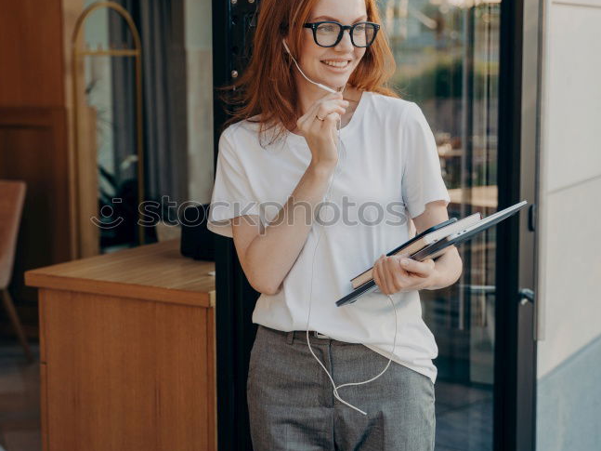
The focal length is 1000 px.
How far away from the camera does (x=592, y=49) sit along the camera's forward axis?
10.9 ft

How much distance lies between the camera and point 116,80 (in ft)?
19.8

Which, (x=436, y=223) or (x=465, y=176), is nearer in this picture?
(x=436, y=223)

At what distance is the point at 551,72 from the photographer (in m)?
2.93

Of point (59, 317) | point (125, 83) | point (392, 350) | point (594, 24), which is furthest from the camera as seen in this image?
point (125, 83)

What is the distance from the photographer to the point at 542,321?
2810 mm

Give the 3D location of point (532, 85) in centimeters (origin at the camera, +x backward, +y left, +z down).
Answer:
(-274, -63, -38)

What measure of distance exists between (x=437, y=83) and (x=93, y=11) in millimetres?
3748

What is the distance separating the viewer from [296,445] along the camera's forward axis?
5.61ft

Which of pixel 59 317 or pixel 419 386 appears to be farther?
pixel 59 317

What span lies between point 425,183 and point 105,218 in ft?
15.6

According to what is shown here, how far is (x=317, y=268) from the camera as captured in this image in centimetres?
169

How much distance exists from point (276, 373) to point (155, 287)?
2.58ft

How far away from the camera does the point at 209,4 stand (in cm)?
648

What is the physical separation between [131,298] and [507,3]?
127 cm

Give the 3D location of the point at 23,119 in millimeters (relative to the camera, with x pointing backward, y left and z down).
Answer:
(-5597, 1570, -601)

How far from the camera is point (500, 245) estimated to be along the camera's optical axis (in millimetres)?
2777

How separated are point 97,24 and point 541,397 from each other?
12.8 ft

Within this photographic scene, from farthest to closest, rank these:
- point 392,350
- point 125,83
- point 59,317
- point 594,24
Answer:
point 125,83 > point 594,24 > point 59,317 > point 392,350

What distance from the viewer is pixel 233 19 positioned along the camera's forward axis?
2.02 metres

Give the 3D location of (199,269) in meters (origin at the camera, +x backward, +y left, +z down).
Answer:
(-2.65, 0.27, 0.12)

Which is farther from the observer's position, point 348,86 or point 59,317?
point 59,317

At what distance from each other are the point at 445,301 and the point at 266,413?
102 centimetres
